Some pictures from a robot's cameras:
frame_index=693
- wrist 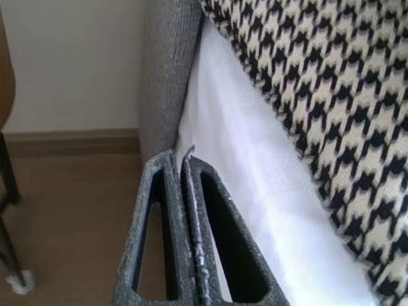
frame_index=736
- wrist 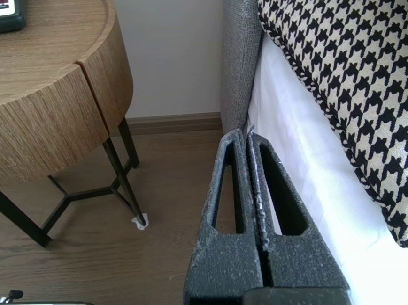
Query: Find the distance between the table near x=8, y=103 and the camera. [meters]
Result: The depth is 0.338 meters.
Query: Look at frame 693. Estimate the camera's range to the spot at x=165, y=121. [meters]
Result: Estimated at 0.546 meters.
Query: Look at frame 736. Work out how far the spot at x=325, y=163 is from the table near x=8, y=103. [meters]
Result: That's roughly 0.338 meters.
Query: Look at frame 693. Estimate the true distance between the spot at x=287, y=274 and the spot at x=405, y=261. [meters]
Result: ~0.084 meters
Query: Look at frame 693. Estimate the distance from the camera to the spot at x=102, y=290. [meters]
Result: Roughly 0.791 meters from the viewpoint.
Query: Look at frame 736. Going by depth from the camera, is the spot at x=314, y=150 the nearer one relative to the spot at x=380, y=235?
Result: Nope.
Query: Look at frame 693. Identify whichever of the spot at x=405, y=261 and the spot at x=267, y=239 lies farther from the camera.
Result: The spot at x=267, y=239, by depth.
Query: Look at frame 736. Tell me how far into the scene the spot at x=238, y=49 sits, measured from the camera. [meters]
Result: It's 0.444 meters away.
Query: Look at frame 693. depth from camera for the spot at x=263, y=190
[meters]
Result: That's 0.298 meters.
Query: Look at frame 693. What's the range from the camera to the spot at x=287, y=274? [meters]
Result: That's 0.267 meters.
